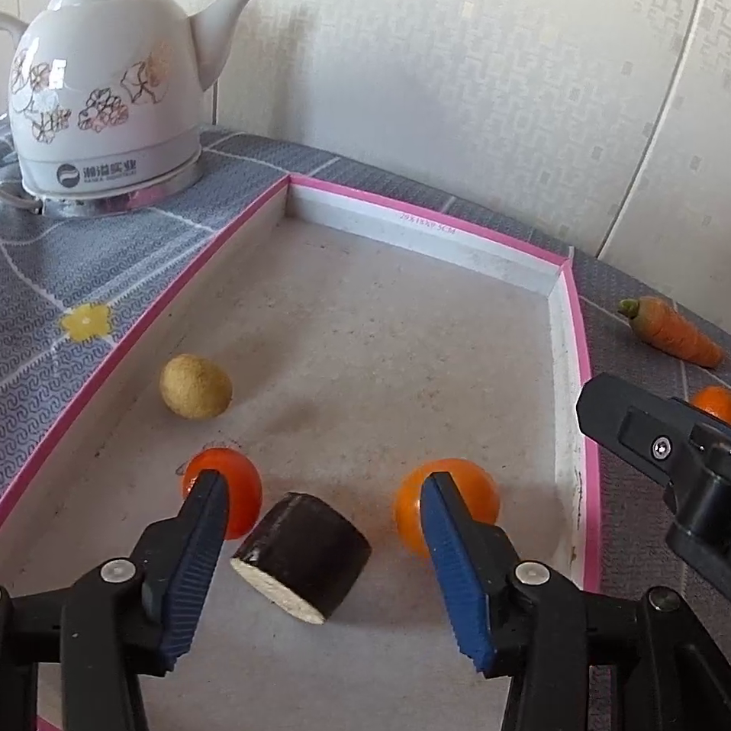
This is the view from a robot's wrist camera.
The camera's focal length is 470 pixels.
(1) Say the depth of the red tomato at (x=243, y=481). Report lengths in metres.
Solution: 0.144 metres
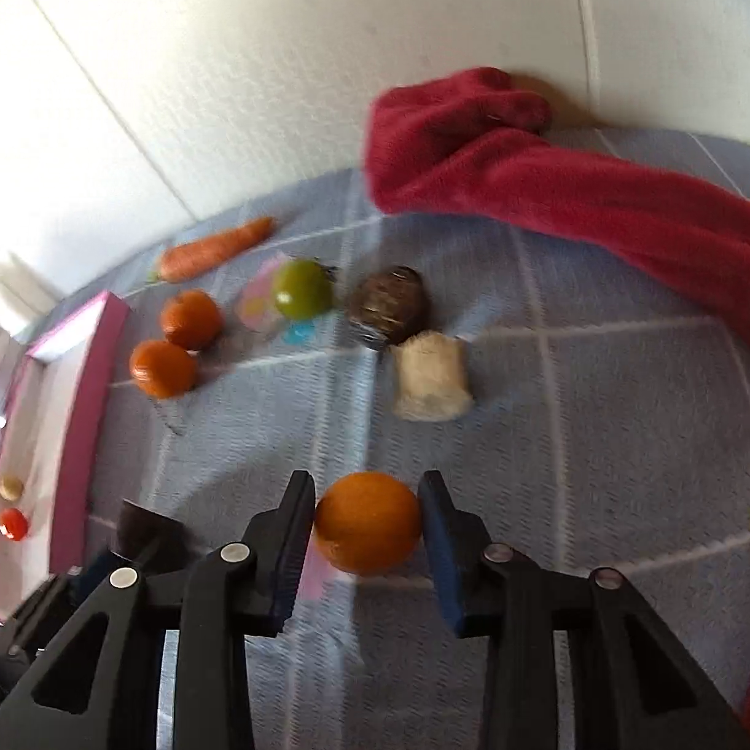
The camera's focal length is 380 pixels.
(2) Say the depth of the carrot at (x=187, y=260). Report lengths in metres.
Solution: 0.259 metres
